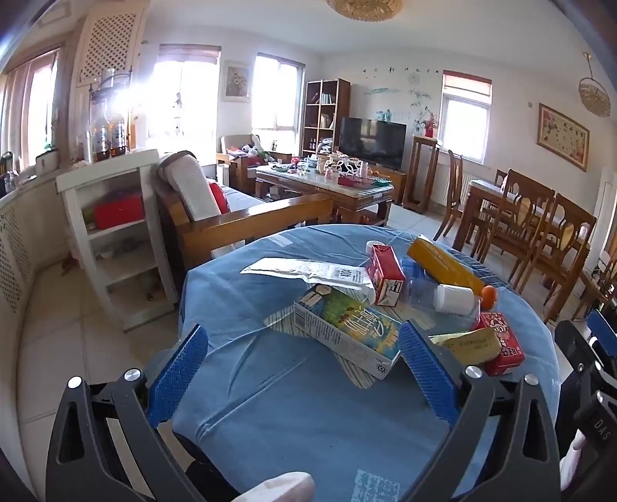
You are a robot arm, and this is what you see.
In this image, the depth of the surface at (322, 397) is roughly 7.3 inches.
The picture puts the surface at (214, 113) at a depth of 113.6 inches.
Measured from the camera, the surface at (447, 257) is 12.7 inches away.
